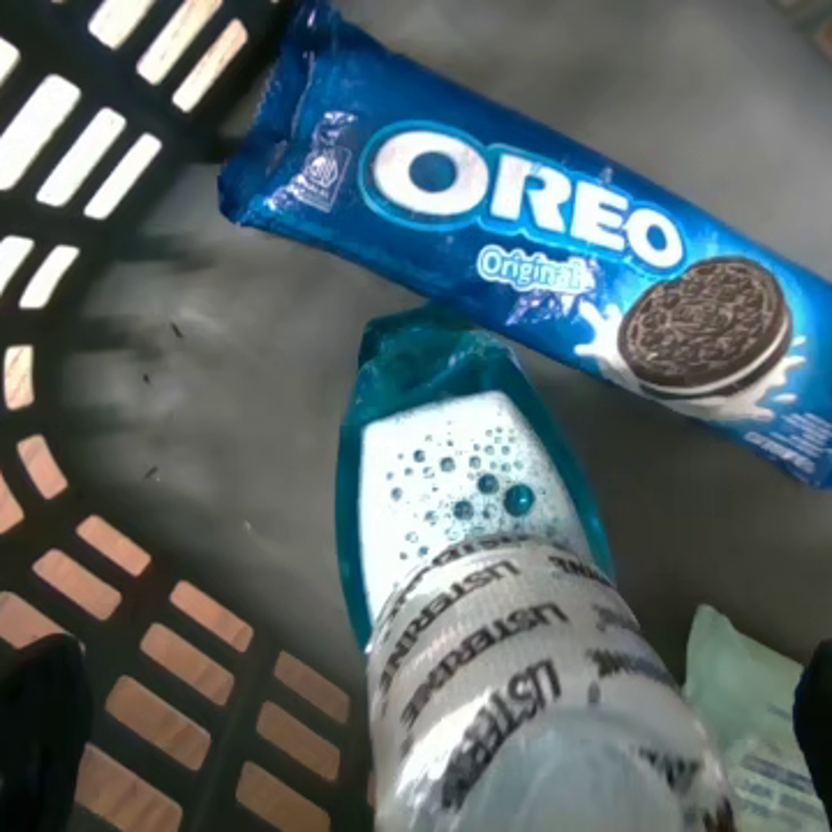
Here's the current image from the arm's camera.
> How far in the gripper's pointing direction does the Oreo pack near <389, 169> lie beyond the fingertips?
Still 130 mm.
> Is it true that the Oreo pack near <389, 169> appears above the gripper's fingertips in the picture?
Yes.
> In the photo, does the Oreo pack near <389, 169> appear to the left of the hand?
yes
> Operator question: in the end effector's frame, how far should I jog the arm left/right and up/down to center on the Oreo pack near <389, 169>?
Shift 12 mm left and 44 mm up.
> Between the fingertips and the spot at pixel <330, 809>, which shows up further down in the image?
The spot at pixel <330, 809> is further down in the image.
